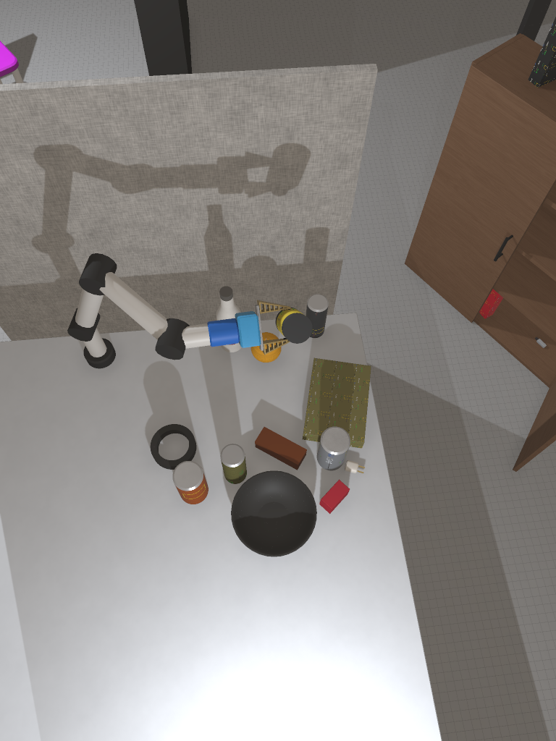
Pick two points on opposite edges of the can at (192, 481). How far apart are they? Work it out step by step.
Real size ≈ 6.3 cm
Edge pixels: (176, 487), (205, 478)
Size in pixels = √((205 - 176)² + (487 - 478)²) = 30 px
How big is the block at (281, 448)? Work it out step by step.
Real size ≈ 11.7 cm
Edge pixels: (258, 436), (302, 460)
Size in pixels = √((302 - 258)² + (460 - 436)²) = 50 px
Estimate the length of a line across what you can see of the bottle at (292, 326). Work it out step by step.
Real size ≈ 5.6 cm
Edge pixels: (283, 335), (304, 315)
Size in pixels = √((304 - 283)² + (335 - 315)²) = 29 px
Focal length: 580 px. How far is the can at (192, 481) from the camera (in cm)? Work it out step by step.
Distance from the camera = focal length × real size / size in pixels = 580 × 6.3 / 30 = 121.8 cm
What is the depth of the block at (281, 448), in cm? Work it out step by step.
Distance from the camera = focal length × real size / size in pixels = 580 × 11.7 / 50 = 135.7 cm
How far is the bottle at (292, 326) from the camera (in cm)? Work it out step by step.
Distance from the camera = focal length × real size / size in pixels = 580 × 5.6 / 29 = 112.0 cm
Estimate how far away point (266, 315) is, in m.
1.99
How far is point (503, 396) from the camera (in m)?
2.15
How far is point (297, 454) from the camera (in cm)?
134.0
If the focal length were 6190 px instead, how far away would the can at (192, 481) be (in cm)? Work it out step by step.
Distance from the camera = focal length × real size / size in pixels = 6190 × 6.3 / 30 = 1299.9 cm
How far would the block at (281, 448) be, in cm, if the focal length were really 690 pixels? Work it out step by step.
Distance from the camera = focal length × real size / size in pixels = 690 × 11.7 / 50 = 161.5 cm
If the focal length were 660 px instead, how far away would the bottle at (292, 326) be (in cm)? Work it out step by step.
Distance from the camera = focal length × real size / size in pixels = 660 × 5.6 / 29 = 127.4 cm
